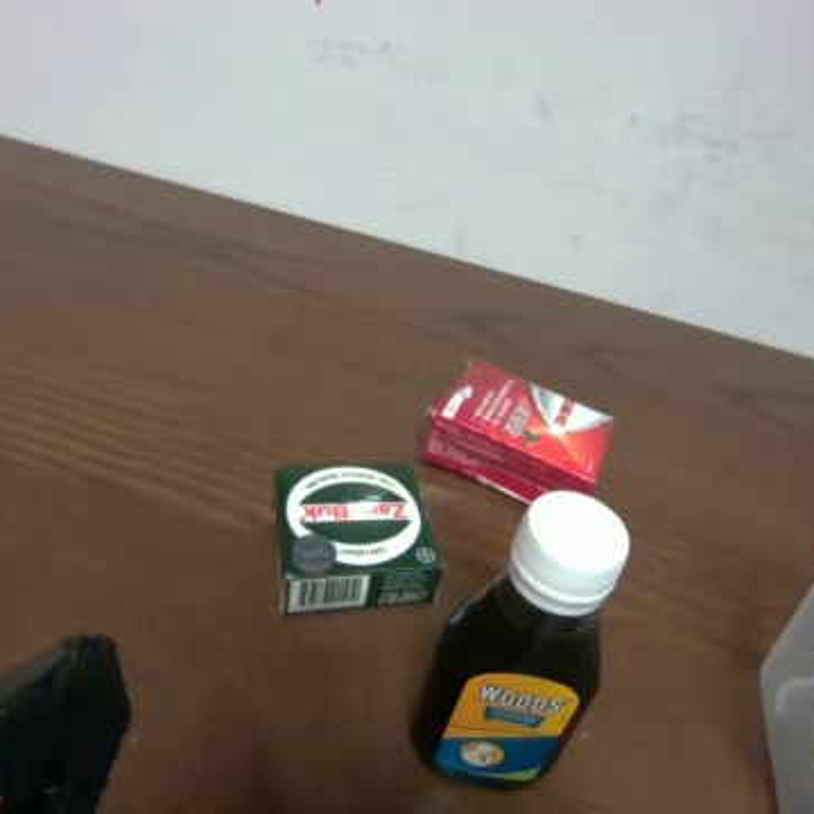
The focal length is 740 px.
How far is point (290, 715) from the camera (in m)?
0.26
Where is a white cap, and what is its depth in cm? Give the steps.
Pixel: (573, 541)
Edge pixels: (540, 608), (595, 499)
Span in the image = sqrt((595 - 540)^2 + (608 - 499)^2) = 122 px
Real span ≈ 3.4 cm
Depth = focal length * real span / span in the image = 740 * 3.4 / 122 = 20.6 cm
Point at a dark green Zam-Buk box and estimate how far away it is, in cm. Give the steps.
Pixel: (351, 523)
Edge pixels: (279, 540), (430, 531)
Span in the image = sqrt((430 - 279)^2 + (540 - 531)^2) = 151 px
Real span ≈ 6.1 cm
Depth = focal length * real span / span in the image = 740 * 6.1 / 151 = 29.9 cm
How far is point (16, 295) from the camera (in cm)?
42.5
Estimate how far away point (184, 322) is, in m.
0.44
